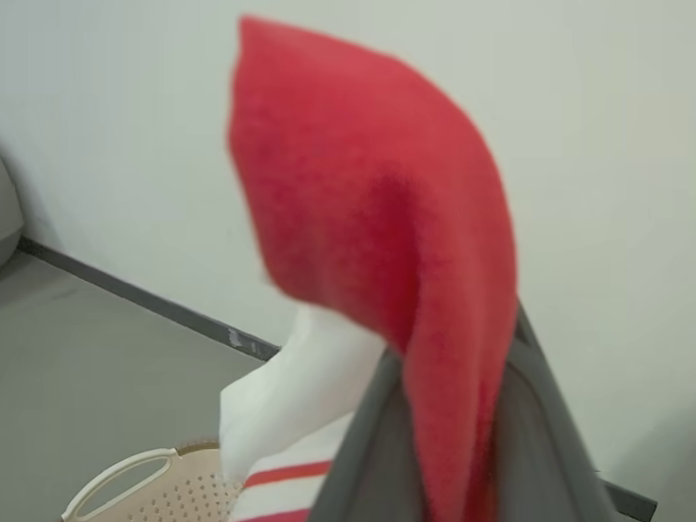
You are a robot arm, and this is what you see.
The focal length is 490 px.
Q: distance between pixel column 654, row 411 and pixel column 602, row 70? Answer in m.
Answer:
About 0.375 m.
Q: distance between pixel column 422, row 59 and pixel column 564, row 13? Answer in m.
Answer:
About 0.154 m.
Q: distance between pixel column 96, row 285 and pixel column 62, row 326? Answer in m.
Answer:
About 0.121 m.
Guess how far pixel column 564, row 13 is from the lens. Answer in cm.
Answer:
Its depth is about 40.4 cm.
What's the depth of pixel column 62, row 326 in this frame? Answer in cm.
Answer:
106.2 cm or so.
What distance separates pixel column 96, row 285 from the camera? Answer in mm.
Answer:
About 1153 mm from the camera.
